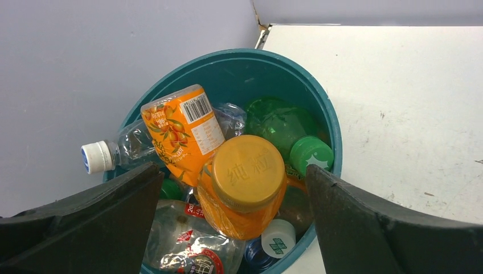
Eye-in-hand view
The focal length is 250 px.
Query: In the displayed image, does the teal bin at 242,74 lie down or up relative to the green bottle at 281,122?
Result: up
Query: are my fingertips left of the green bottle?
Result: yes
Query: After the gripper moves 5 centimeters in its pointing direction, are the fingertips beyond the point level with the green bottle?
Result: no
